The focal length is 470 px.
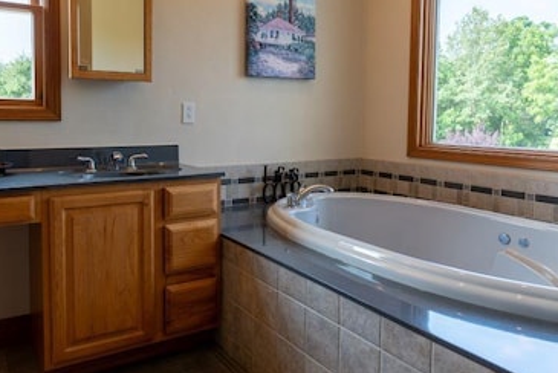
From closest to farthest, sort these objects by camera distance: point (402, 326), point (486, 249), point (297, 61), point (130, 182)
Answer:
point (402, 326) < point (130, 182) < point (486, 249) < point (297, 61)

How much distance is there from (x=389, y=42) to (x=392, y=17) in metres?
0.15

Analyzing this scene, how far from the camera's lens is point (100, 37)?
2.14 m

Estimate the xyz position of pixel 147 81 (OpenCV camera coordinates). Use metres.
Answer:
(-0.67, -0.54, 2.30)

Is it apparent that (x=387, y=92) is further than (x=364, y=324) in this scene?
Yes

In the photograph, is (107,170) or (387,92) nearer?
(107,170)

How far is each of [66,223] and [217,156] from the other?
1.06 m

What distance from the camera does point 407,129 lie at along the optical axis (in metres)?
2.99

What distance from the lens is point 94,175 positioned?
2016mm

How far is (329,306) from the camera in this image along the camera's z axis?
1.63 meters

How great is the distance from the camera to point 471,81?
2.73m

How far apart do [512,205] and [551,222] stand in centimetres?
20

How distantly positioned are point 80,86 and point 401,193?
6.57ft

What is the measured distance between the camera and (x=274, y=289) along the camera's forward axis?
1880 millimetres

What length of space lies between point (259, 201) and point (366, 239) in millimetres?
669

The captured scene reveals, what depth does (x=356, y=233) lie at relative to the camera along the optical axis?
2.85 meters

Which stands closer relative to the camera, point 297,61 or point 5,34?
point 5,34

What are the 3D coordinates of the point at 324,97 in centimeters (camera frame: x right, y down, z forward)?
(29, -60, 308)

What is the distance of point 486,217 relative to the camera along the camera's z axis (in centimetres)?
245

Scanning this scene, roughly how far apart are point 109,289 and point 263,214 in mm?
930

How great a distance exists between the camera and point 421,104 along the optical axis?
291cm

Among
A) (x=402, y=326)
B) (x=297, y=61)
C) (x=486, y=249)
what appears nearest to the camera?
(x=402, y=326)

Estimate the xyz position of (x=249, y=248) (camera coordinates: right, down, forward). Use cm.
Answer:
(-13, 26, 202)
